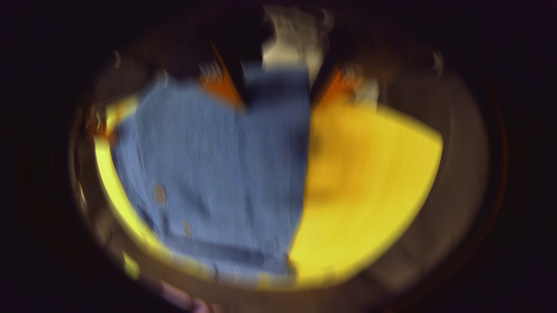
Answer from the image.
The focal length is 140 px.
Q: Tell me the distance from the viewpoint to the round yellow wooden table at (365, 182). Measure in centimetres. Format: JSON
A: {"answer_cm": 18.3}
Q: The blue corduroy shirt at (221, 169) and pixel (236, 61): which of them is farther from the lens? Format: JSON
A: {"answer": "blue corduroy shirt at (221, 169)"}
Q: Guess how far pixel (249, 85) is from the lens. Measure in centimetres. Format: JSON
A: {"answer_cm": 13.2}
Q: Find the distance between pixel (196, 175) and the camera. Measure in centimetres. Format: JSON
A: {"answer_cm": 15.5}
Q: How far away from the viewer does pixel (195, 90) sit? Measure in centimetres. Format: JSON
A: {"answer_cm": 12.5}
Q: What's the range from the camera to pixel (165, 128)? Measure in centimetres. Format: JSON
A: {"answer_cm": 13.2}
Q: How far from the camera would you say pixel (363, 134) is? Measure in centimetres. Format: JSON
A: {"answer_cm": 16.0}
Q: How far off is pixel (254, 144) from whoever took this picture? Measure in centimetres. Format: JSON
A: {"answer_cm": 14.9}
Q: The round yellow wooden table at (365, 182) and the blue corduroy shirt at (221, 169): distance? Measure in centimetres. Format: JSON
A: {"answer_cm": 20.7}
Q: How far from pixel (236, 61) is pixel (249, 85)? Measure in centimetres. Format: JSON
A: {"answer_cm": 4.9}
